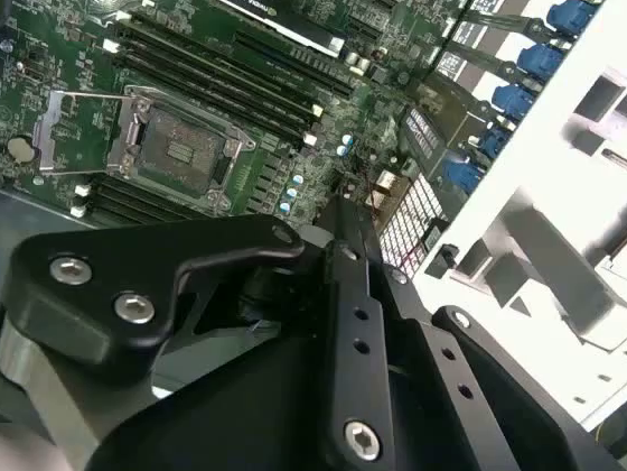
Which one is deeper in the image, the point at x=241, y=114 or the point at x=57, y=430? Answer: The point at x=241, y=114.
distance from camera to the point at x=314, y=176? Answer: 14.0 inches.
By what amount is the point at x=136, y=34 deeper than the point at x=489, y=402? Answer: 8.0 inches.
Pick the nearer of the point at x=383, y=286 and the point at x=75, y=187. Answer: The point at x=383, y=286.
